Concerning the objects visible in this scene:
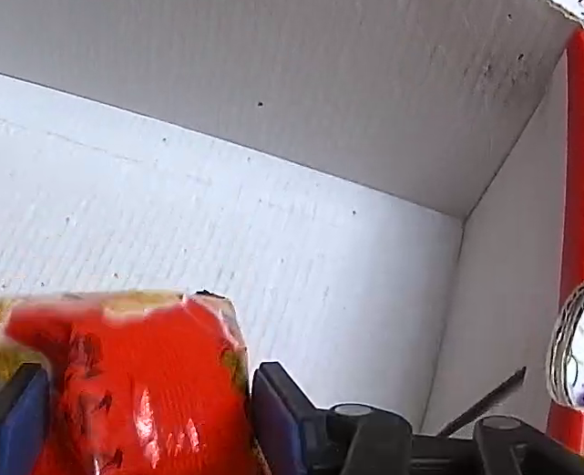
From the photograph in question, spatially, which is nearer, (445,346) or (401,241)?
(445,346)

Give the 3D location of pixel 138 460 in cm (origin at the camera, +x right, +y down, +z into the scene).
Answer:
(-2.7, 4.1, 11.8)

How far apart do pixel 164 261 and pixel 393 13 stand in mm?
116

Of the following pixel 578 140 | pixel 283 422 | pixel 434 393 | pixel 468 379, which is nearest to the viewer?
pixel 283 422

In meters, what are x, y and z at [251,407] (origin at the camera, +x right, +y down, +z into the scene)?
(-0.007, 0.034, 0.136)

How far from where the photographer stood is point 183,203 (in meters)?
0.25

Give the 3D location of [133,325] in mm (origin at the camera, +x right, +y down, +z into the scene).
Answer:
(-31, 18, 133)

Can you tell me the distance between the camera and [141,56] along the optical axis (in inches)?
9.67

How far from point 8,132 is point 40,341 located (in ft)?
0.51

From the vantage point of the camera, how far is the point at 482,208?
24.9 cm

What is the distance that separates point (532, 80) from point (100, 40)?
15.7 centimetres

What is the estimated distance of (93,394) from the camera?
12.1cm

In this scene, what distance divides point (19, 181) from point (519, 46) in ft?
0.61

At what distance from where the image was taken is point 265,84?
9.52 inches

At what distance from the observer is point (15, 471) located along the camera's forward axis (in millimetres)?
94

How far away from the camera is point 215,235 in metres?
0.25

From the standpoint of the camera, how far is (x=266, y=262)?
24.7cm

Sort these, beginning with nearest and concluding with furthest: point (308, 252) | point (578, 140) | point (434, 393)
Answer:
1. point (578, 140)
2. point (434, 393)
3. point (308, 252)

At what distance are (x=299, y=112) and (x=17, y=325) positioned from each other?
0.15 m

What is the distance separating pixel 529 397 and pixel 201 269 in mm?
131

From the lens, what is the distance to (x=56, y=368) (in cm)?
12.5

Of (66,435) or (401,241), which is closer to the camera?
(66,435)

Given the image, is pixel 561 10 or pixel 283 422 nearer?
pixel 283 422
